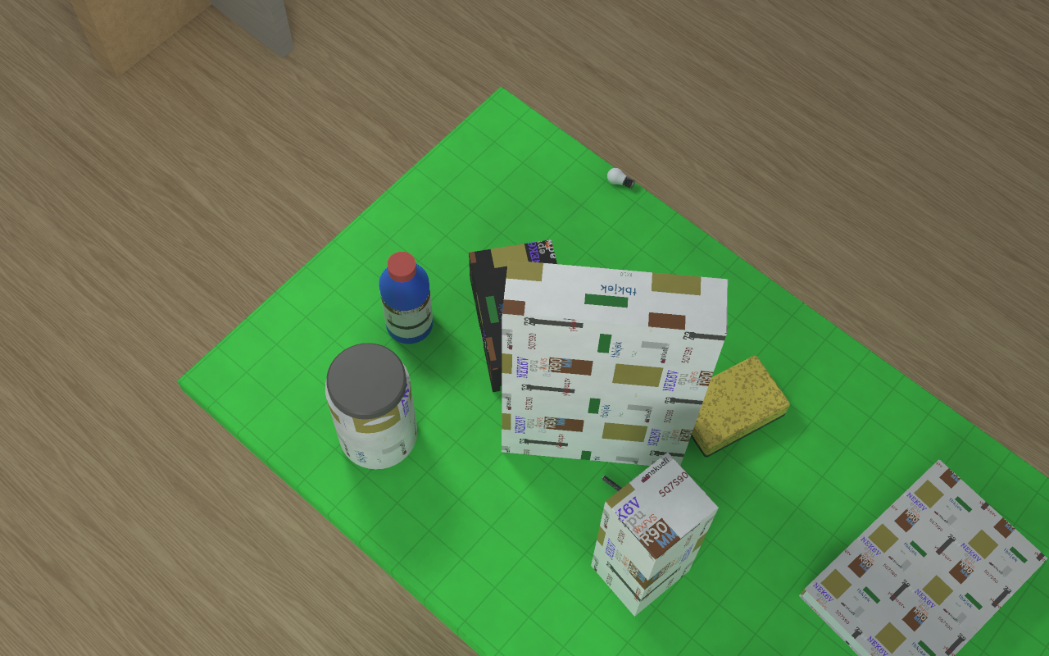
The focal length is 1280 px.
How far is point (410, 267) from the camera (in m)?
1.338
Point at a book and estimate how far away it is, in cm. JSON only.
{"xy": [924, 572], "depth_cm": 130.9}
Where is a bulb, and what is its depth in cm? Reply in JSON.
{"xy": [619, 178], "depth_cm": 153.6}
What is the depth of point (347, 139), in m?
2.492
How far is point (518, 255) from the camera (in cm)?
143.3
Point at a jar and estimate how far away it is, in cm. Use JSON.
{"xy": [371, 405], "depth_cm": 125.2}
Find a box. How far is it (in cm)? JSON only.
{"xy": [606, 360], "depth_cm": 116.3}
